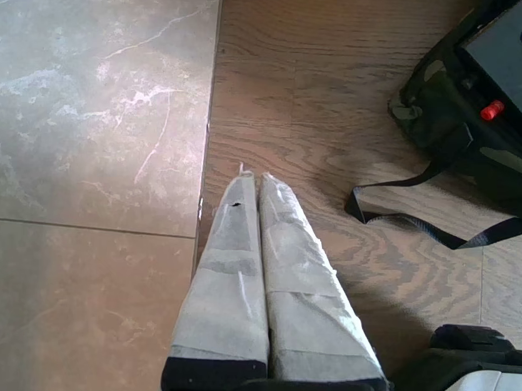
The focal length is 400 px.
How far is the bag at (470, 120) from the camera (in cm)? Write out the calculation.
Actual span ≈ 28.7 cm
Endpoints: (449, 33), (501, 240)
Apparent span = √((501 - 449)² + (240 - 33)²) = 213 px
Distance = focal length × actual span / apparent span = 400 × 28.7 / 213 = 53.9 cm
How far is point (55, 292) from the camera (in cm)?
57.1
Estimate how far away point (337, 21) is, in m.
0.631
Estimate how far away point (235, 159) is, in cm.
60.7
